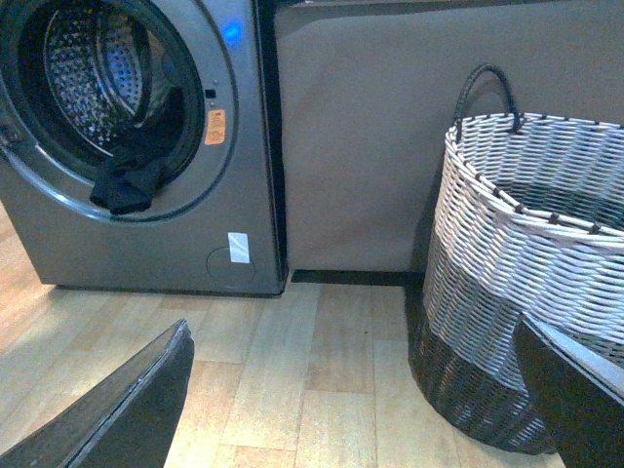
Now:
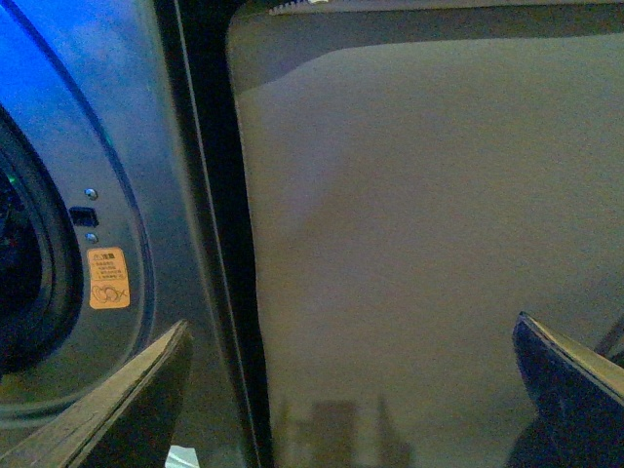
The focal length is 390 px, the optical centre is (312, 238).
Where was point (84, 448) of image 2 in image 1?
on the gripper
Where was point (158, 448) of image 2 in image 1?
on the gripper
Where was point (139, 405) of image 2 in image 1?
on the gripper
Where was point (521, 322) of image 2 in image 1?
on the gripper
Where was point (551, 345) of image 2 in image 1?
on the gripper
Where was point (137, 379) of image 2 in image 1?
on the gripper
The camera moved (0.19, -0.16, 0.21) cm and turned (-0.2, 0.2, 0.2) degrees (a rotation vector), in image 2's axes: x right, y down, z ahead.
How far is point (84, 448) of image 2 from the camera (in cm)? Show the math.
Same point in image 1: it moves with the camera, so can't triangulate
Depth ≈ 6.2 cm
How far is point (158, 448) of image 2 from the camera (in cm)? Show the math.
Same point in image 1: it moves with the camera, so can't triangulate
Depth ≈ 8.4 cm
